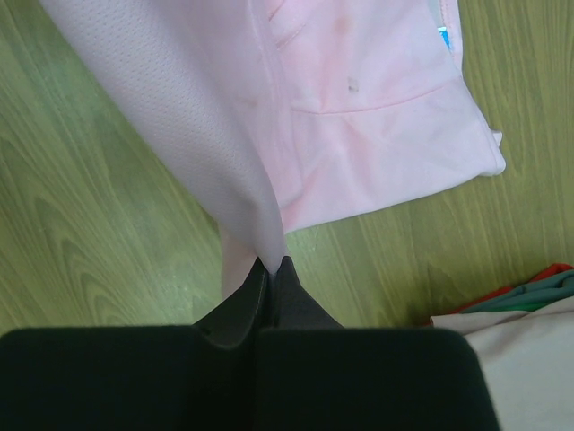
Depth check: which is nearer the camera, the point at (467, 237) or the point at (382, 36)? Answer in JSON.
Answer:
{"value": "point at (382, 36)"}
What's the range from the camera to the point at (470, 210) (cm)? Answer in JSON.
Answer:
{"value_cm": 31.7}
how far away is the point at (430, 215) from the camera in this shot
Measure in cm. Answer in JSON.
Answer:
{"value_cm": 31.1}
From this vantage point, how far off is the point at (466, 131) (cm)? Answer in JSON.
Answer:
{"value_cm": 27.6}
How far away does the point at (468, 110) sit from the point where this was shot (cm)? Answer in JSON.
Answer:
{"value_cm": 27.2}
